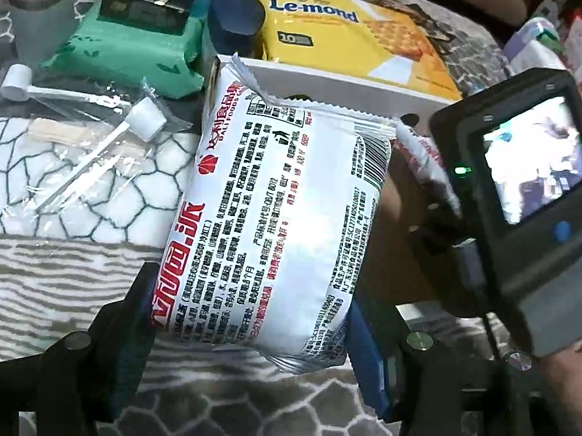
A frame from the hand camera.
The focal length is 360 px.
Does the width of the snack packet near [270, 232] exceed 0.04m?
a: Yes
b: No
a
